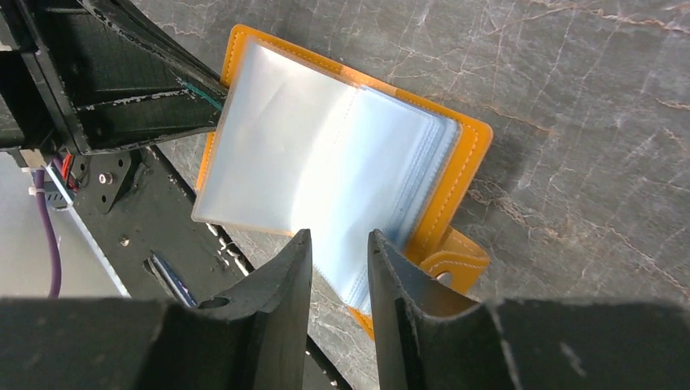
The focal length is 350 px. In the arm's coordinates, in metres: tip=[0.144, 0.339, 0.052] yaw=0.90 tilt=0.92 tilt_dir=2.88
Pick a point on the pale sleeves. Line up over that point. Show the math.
Pale sleeves: pixel (325, 162)
Going straight down, the gripper lands at: (355, 230)
Error right in the picture ≈ -0.021 m
Error up in the picture ≈ 0.032 m
Picture right, in the arm's axes = (cos(yaw), sin(yaw)) = (cos(0.90), sin(0.90)) = (0.622, 0.783)
Picture up, in the arm's axes = (-sin(yaw), cos(yaw)) = (-0.783, 0.622)
Move = error right × picture right + error up × picture up = -0.021 × (0.622, 0.783) + 0.032 × (-0.783, 0.622) = (-0.038, 0.003) m
Target = tip + move = (0.144, 0.339) + (-0.038, 0.003) = (0.106, 0.342) m
Length of the move = √((-0.038)² + 0.003²) = 0.038 m
Lined up before the move (within 0.02 m)? 0.038 ≥ 0.02, so no
